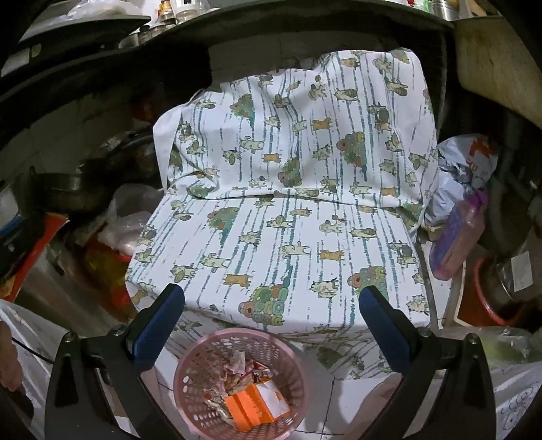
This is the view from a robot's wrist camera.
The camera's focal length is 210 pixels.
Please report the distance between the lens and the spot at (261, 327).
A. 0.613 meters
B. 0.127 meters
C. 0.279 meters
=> C. 0.279 meters
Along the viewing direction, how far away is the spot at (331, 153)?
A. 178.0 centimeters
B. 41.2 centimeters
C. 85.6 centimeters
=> B. 41.2 centimeters
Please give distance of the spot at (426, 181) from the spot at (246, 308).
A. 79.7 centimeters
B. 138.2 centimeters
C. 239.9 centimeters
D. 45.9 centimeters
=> D. 45.9 centimeters
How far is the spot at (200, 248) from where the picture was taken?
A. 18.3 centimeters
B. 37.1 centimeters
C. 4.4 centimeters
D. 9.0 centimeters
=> B. 37.1 centimeters
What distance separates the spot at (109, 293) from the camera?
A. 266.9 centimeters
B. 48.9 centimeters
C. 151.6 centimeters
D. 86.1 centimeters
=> B. 48.9 centimeters
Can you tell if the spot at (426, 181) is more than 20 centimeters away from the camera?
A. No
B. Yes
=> B. Yes
